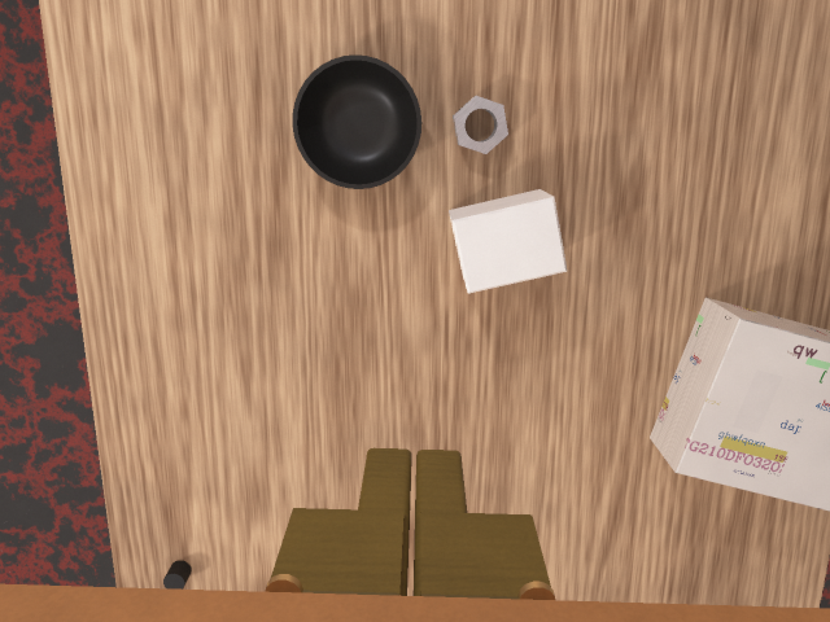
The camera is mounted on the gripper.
end effector tip to the nut located at (x=498, y=125) distance	32.7 cm
forward distance from the jaw tips along the gripper's pointing direction to the bowl located at (x=357, y=122)	32.9 cm
gripper advance needed to reach the box located at (x=751, y=406)	27.7 cm
move to the point at (x=272, y=533) in tool frame	left 11.5 cm, down 24.7 cm and forward 32.5 cm
jaws-to-point at (x=287, y=86) translation	left 8.7 cm, up 8.6 cm and forward 33.3 cm
